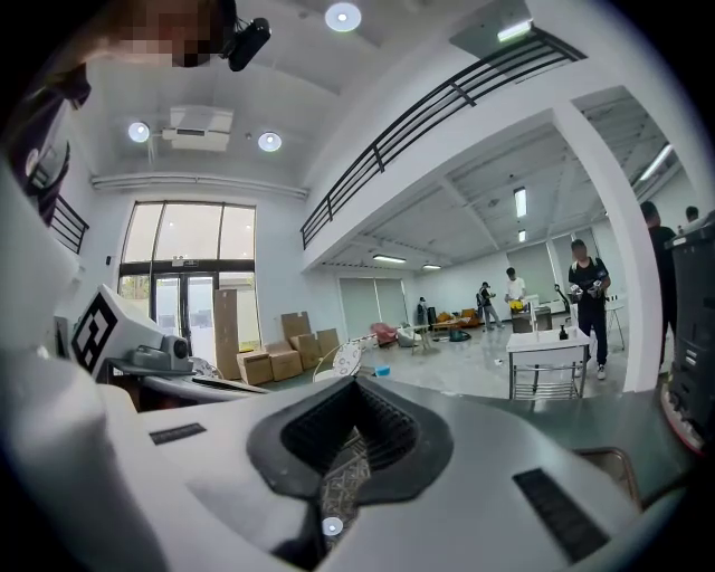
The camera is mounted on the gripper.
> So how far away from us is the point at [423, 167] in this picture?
Approximately 145.7cm
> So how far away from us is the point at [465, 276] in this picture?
Approximately 509.1cm
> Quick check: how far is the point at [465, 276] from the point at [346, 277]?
Approximately 392.1cm
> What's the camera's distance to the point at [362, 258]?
Approximately 438.8cm
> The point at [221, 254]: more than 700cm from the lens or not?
Nope
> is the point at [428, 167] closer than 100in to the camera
Yep
